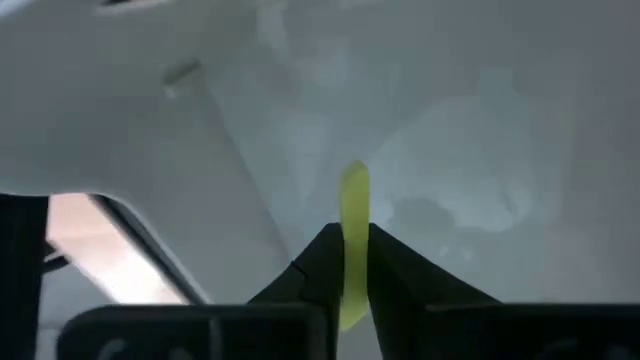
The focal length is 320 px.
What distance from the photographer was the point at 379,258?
0.083m

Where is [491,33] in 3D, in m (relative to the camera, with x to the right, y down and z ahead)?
(0.051, -0.045, 0.097)

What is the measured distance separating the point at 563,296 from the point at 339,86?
0.503ft

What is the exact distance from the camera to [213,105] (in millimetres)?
139

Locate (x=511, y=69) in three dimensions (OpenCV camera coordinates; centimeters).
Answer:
(6.0, -3.6, 10.2)

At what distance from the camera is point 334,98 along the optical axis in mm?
123

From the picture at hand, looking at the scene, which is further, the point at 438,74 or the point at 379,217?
the point at 379,217

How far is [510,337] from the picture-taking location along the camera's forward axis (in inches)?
1.42

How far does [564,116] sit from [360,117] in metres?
0.069

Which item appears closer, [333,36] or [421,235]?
[333,36]

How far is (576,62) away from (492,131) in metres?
0.031

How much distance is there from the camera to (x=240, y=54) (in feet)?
0.395

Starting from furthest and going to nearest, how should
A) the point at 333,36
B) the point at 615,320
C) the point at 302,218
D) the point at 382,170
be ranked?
the point at 302,218 → the point at 382,170 → the point at 333,36 → the point at 615,320

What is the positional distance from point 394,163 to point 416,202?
0.023 meters

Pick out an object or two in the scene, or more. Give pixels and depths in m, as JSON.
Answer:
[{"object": "yellow crayon", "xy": [352, 216], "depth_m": 0.103}]

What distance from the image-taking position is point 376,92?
11.7 centimetres

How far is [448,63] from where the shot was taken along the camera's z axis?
0.106m

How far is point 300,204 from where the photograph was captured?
0.162 meters
